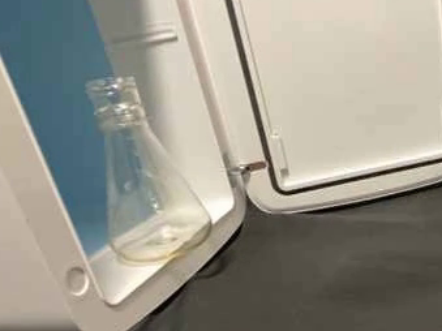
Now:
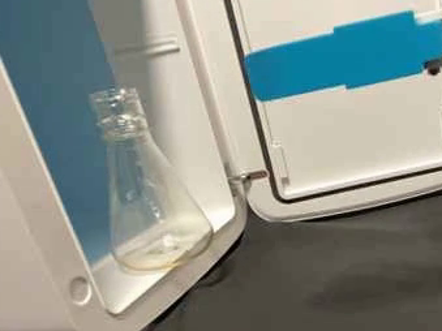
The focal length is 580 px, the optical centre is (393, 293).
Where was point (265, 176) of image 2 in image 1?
[264, 167]
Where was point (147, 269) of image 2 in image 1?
[145, 260]
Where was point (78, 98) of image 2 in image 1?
[75, 87]
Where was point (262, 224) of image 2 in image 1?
[261, 216]
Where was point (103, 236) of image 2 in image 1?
[101, 227]
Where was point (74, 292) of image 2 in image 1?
[72, 283]
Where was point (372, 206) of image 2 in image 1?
[372, 198]
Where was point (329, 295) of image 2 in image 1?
[330, 287]
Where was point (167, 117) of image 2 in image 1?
[165, 107]
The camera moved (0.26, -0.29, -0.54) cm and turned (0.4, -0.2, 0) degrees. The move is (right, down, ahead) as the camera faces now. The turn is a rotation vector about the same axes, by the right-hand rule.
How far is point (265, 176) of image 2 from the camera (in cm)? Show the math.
Match in image 1: (264, 167)
Lens distortion: small
Without the rotation = (264, 167) rotated by (-0.4, 0.2, 0) degrees = (266, 171)
Shift in y = 171 - 176 = -5 px, too small to triangulate
Depth by eye ~ 59.1 cm
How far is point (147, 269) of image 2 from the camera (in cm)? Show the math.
Match in image 1: (145, 260)
Lens distortion: small
Without the rotation = (145, 260) rotated by (-0.4, 0.2, 0) degrees = (147, 264)
Shift in y = 264 - 269 = -5 px, too small to triangulate
Depth by eye ~ 47.3 cm
